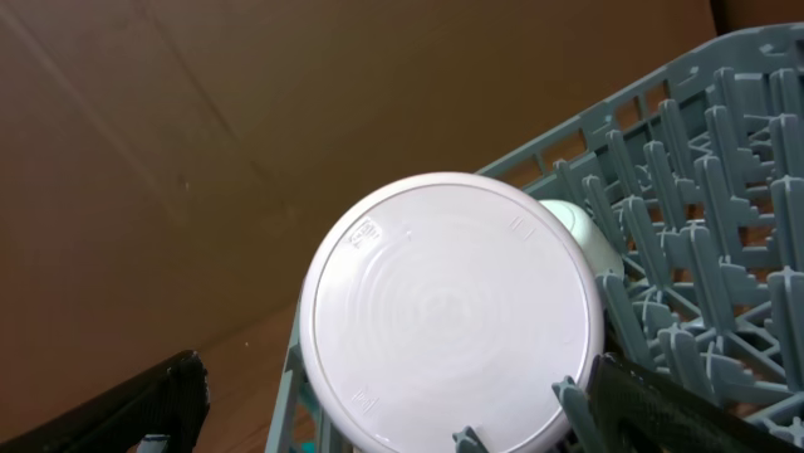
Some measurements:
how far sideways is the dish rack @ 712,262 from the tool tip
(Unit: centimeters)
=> right by 17.3
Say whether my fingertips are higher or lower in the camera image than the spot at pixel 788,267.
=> lower
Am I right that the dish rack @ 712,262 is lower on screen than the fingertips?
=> no
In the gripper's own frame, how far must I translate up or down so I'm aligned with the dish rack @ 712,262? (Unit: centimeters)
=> down by 4.0
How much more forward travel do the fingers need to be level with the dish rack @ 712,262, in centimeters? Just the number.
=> 12.4
